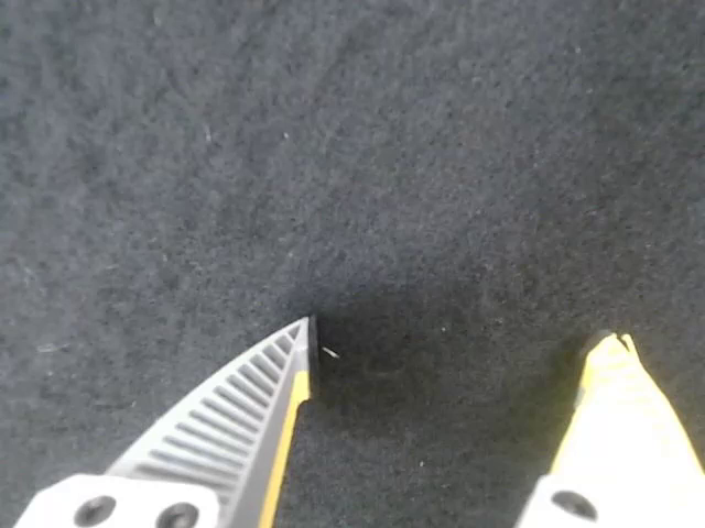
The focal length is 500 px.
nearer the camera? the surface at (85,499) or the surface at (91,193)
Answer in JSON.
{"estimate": "surface at (85,499)"}
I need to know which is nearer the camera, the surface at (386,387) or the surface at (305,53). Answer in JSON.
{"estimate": "surface at (305,53)"}
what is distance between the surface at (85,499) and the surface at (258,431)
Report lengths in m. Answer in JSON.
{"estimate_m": 0.029}
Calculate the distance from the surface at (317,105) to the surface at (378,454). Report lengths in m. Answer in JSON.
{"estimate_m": 0.087}
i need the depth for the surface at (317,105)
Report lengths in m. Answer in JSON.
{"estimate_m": 0.098}
